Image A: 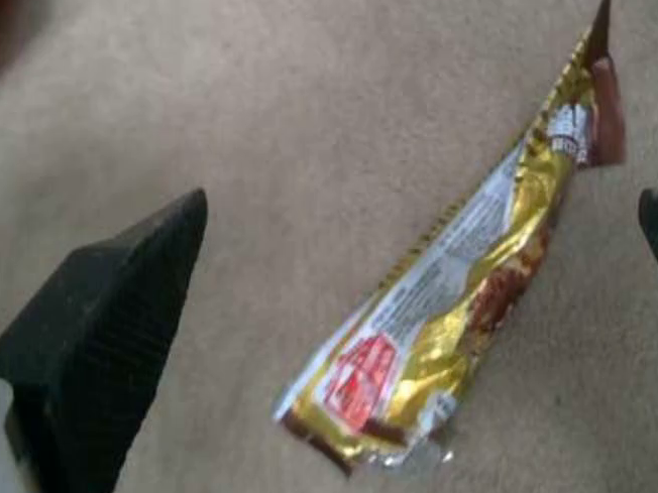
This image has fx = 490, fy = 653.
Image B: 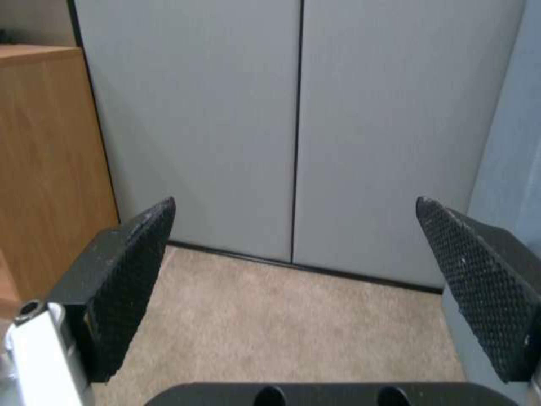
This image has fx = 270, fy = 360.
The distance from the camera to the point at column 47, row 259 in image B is 64.8 cm.
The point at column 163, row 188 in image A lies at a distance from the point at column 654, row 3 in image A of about 29.2 cm.
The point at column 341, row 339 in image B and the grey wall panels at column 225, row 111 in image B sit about 47.2 cm from each other.
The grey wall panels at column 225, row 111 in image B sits 65.7 cm from the camera.
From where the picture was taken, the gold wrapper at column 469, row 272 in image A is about 22.3 cm away.
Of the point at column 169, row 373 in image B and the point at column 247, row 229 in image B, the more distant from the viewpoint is the point at column 247, row 229 in image B.
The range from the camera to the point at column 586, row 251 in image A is 23.8 cm.
